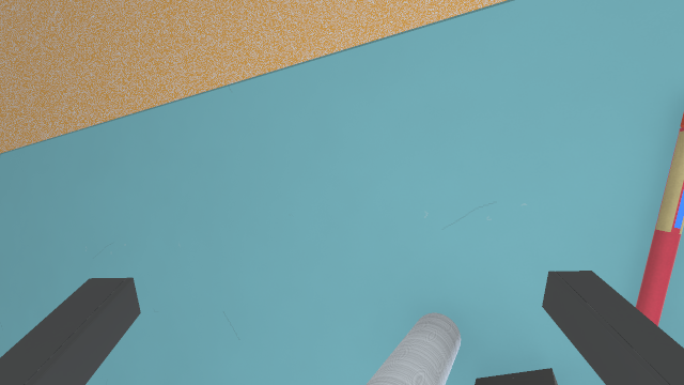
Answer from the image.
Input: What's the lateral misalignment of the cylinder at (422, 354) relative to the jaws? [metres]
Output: Right: 0.029 metres.
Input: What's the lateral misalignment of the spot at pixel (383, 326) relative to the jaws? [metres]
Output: Right: 0.021 metres.
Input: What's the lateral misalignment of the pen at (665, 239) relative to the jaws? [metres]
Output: Right: 0.119 metres.
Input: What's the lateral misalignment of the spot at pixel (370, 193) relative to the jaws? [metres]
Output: Right: 0.016 metres.
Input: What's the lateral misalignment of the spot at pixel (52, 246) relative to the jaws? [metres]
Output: Left: 0.228 metres.
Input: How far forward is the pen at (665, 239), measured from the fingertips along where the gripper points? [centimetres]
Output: 4.3 centimetres.
